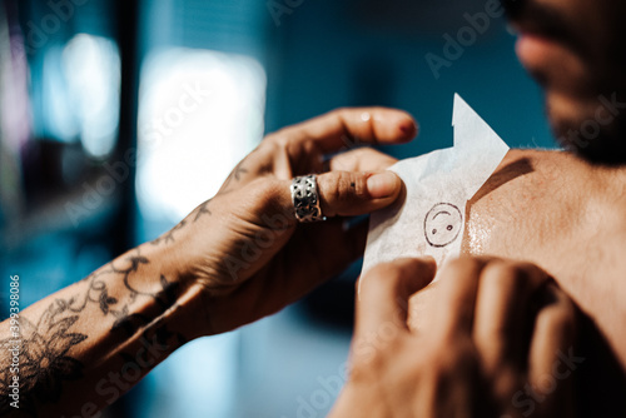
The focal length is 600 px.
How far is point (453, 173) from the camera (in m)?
0.262
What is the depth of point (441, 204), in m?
0.260
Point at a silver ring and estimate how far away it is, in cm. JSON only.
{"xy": [306, 199], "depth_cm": 28.8}
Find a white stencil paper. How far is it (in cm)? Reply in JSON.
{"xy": [436, 194], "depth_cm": 26.3}
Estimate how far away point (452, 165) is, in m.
0.263
